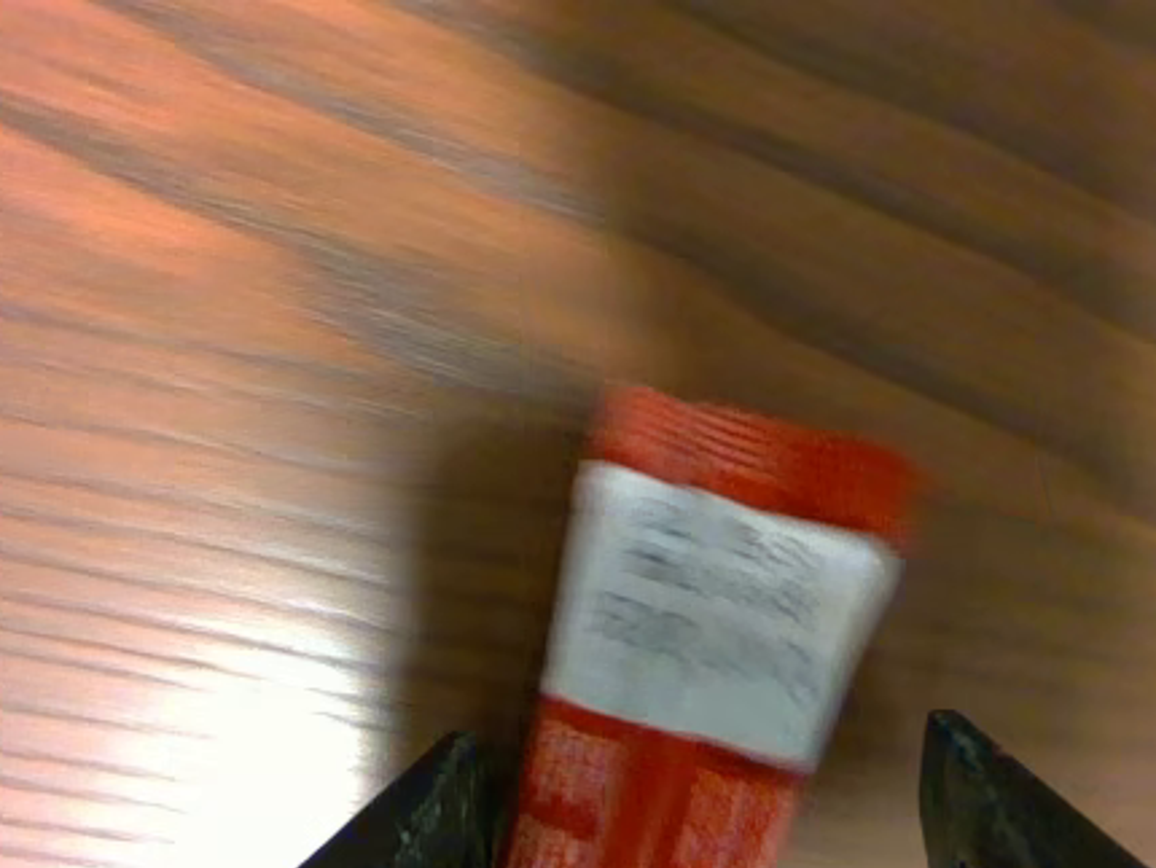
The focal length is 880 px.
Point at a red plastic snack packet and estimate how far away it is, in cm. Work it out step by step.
Position in the image: (740, 509)
Edge pixels: (544, 673), (827, 729)
Apparent span = sqrt((827 - 544)^2 + (729 - 673)^2) = 288 px
Physical span ≈ 3.1 cm
Distance from the camera = focal length * physical span / apparent span = 880 * 3.1 / 288 = 9.5 cm
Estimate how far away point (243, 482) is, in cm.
9.4
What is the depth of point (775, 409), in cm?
10.0
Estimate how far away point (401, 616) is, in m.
0.097
